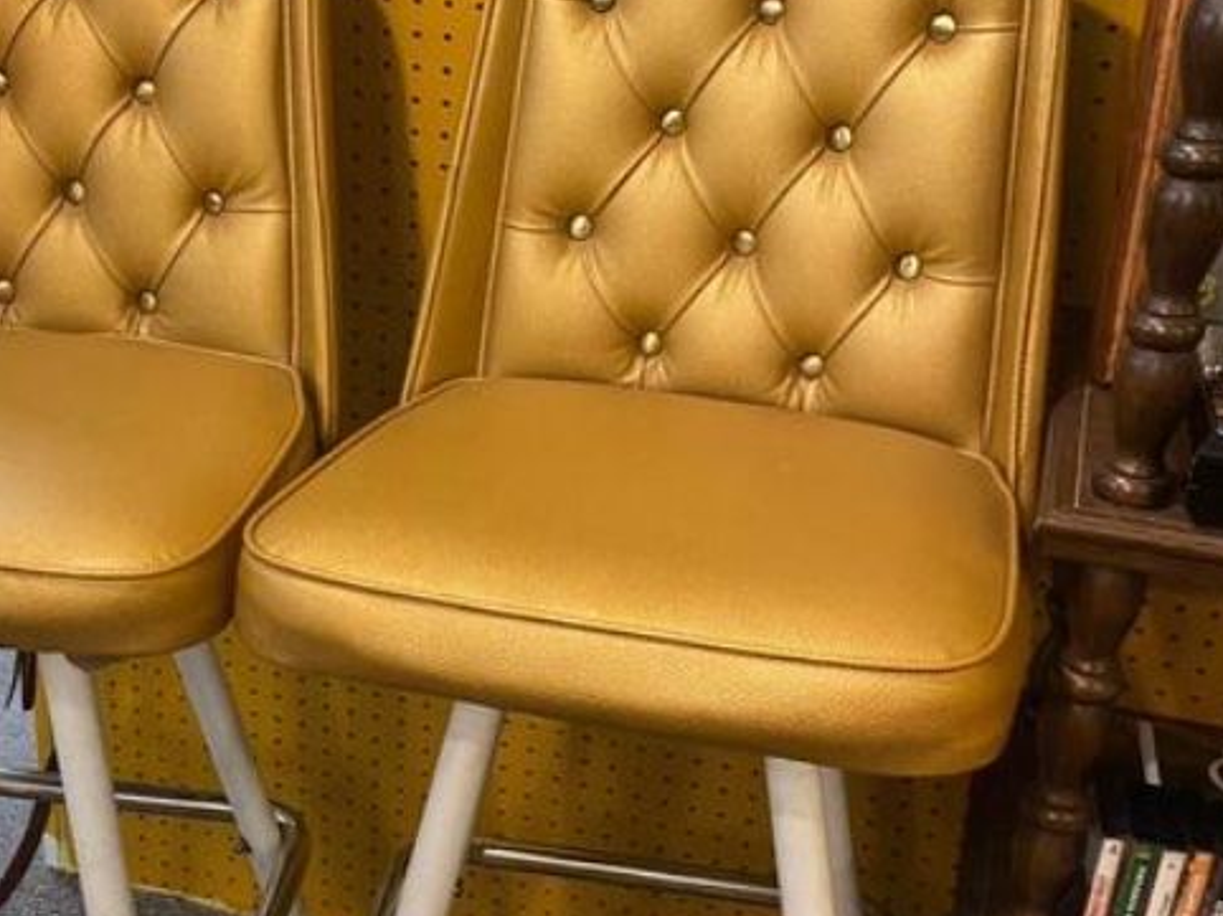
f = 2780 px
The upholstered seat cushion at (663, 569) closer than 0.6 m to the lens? no
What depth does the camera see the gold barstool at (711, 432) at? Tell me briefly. It's 1.73 m away.
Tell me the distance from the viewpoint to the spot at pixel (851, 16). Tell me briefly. 1.78 m or so.
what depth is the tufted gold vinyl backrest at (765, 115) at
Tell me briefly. Estimated at 1.81 m.
